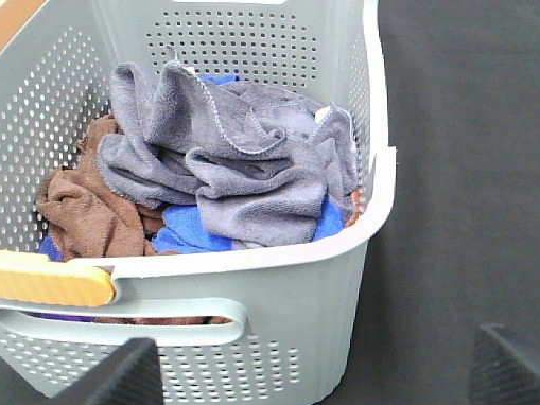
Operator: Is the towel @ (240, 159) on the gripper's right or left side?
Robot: left
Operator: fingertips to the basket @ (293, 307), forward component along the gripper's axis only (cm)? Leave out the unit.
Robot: 12.4
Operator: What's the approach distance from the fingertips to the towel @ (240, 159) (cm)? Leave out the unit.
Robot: 27.9
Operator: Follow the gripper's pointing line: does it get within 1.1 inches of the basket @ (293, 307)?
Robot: No
